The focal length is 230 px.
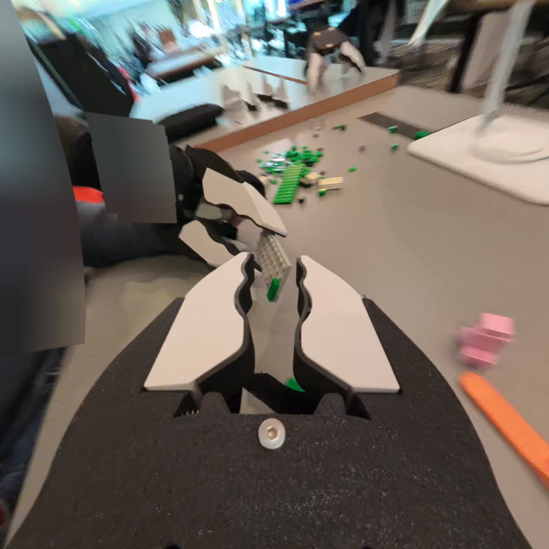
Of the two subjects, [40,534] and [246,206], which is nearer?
[40,534]

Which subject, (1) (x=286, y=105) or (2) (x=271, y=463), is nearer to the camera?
(2) (x=271, y=463)

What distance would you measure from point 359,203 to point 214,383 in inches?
12.53

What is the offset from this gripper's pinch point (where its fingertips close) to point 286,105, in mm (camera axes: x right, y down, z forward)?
(29, -404, 420)

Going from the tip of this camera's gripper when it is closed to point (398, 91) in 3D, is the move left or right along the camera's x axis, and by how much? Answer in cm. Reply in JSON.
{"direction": "right", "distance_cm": 30.8}

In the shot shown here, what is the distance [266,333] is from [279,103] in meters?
0.614

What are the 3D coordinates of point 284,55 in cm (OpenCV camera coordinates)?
(16.3, -362.1, 380.6)

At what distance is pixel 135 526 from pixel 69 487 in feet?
0.060

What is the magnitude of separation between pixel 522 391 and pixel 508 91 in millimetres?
2941

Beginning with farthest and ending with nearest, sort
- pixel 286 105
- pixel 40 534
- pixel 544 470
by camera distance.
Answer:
1. pixel 286 105
2. pixel 544 470
3. pixel 40 534

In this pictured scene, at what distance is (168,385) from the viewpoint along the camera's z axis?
0.205 feet

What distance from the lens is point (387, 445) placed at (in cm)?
4.8

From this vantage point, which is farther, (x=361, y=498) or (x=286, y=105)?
(x=286, y=105)

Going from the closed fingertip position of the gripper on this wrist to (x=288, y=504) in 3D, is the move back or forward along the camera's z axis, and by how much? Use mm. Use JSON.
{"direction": "back", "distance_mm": 103}

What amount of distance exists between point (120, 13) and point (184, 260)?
20.446 ft

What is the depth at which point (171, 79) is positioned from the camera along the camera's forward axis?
7.218 ft

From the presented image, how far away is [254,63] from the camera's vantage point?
4.006ft

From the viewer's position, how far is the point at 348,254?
26.6cm

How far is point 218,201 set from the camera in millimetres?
201

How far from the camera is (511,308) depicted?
0.631 ft

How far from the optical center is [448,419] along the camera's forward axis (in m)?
0.056

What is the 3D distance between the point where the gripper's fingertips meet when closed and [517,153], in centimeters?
38.6

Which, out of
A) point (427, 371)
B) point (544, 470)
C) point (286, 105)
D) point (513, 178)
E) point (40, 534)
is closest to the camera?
point (40, 534)

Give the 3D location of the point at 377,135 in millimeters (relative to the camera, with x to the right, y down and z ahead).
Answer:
(198, -267, 443)

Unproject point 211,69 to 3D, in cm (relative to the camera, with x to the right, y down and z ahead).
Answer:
(-63.5, -205.9, 230.9)

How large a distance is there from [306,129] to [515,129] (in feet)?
1.198

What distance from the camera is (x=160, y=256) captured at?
0.340 metres
